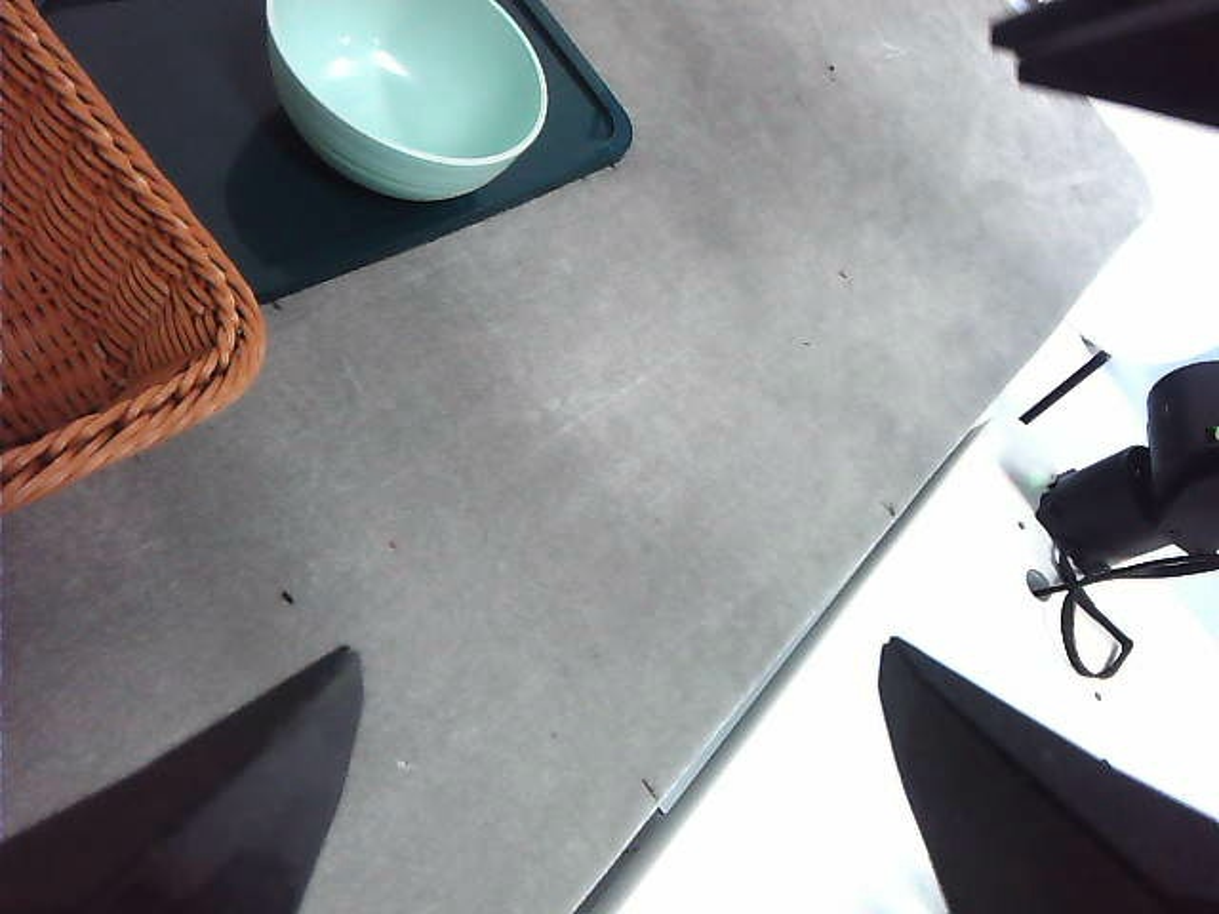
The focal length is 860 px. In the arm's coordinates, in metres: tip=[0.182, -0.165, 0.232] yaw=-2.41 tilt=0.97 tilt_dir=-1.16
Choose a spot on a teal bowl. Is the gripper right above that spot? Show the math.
Teal bowl: pixel (416, 96)
Spot straight below the gripper: (360, 849)
Offset right in the image ~ -0.030 m (measured in the arm's xy plane; from this camera angle, the point appears right of the landing spot)
Offset up in the image ~ 0.336 m
Image right, in the arm's axes = (cos(yaw), sin(yaw)) = (cos(-2.41), sin(-2.41)) = (-0.744, -0.668)
Image up, in the arm's axes = (-sin(yaw), cos(yaw)) = (0.668, -0.744)
Move = offset right * image right + offset up * image up = -0.030 * (-0.744, -0.668) + 0.336 * (0.668, -0.744) = (0.247, -0.230) m
New position = tip + move = (0.182, -0.165) + (0.247, -0.230) = (0.429, -0.395) m
Length of the move = sqrt(0.247**2 + (-0.230)**2) = 0.338 m
Lined up (within 0.02 m)? 0.338 >= 0.02, so no
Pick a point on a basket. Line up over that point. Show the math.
Basket: pixel (134, 334)
Spot straight below the gripper: (360, 849)
Offset right in the image ~ -0.107 m
Offset up in the image ~ 0.152 m
Image right, in the arm's axes = (cos(yaw), sin(yaw)) = (cos(-2.41), sin(-2.41)) = (-0.744, -0.668)
Image up, in the arm's axes = (-sin(yaw), cos(yaw)) = (0.668, -0.744)
Move = offset right * image right + offset up * image up = -0.107 * (-0.744, -0.668) + 0.152 * (0.668, -0.744) = (0.181, -0.042) m
New position = tip + move = (0.182, -0.165) + (0.181, -0.042) = (0.363, -0.207) m
Length of the move = sqrt(0.181**2 + (-0.042)**2) = 0.186 m
Lined up before moving (within 0.02 m)? 0.186 >= 0.02, so no
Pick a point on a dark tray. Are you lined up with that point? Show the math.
Dark tray: pixel (179, 65)
Spot straight below the gripper: (360, 849)
Offset right in the image ~ -0.128 m
Offset up in the image ~ 0.303 m
Image right, in the arm's axes = (cos(yaw), sin(yaw)) = (cos(-2.41), sin(-2.41)) = (-0.744, -0.668)
Image up, in the arm's axes = (-sin(yaw), cos(yaw)) = (0.668, -0.744)
Move = offset right * image right + offset up * image up = -0.128 * (-0.744, -0.668) + 0.303 * (0.668, -0.744) = (0.298, -0.140) m
New position = tip + move = (0.182, -0.165) + (0.298, -0.140) = (0.480, -0.305) m
Length of the move = sqrt(0.298**2 + (-0.140)**2) = 0.329 m
Lined up (within 0.02 m)? 0.329 >= 0.02, so no
